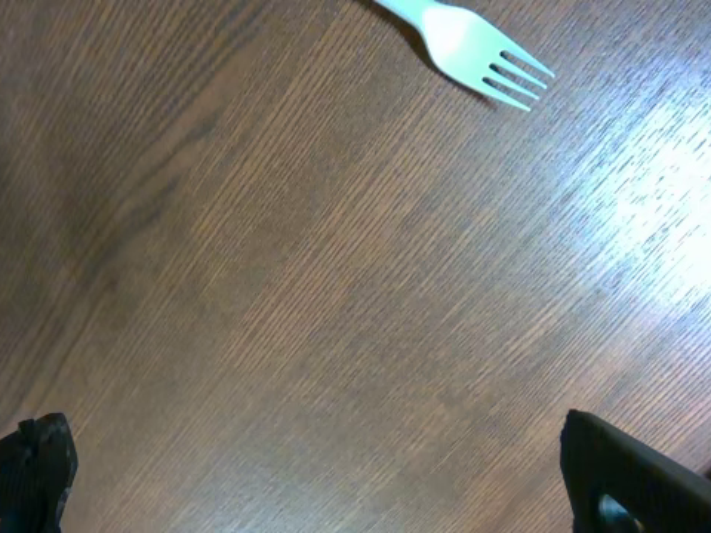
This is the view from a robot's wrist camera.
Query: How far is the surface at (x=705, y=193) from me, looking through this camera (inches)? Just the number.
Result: 9.3
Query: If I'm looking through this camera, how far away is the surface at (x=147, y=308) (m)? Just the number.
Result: 0.240
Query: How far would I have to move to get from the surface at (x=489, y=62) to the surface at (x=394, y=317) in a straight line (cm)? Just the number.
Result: 12.4
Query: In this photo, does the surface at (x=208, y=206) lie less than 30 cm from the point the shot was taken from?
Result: Yep.
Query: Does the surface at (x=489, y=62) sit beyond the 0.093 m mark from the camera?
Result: Yep.
